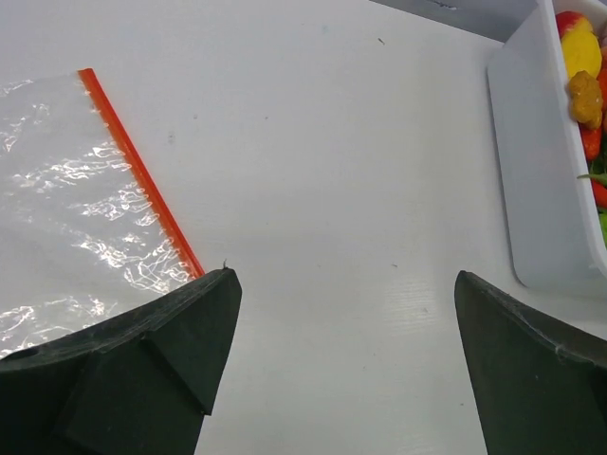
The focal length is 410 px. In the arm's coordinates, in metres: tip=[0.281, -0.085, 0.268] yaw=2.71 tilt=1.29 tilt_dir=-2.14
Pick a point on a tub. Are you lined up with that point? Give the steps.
Tub: at (544, 190)
Spot straight below the gripper: (235, 344)
Offset right in the picture ≈ 0.325 m
Offset up in the picture ≈ 0.186 m
Picture right, in the arm's axes = (cos(yaw), sin(yaw)) = (cos(2.71), sin(2.71)) = (-0.908, 0.418)
Picture up, in the arm's axes = (-sin(yaw), cos(yaw)) = (-0.418, -0.908)
Move = offset right * picture right + offset up * picture up = 0.325 * (-0.908, 0.418) + 0.186 * (-0.418, -0.908) = (-0.373, -0.033) m
Target = tip + move = (0.281, -0.085) + (-0.373, -0.033) = (-0.092, -0.118) m
Length of the move = sqrt((-0.373)^2 + (-0.033)^2) = 0.374 m
Lined up (within 0.02 m)? 0.374 >= 0.02, so no
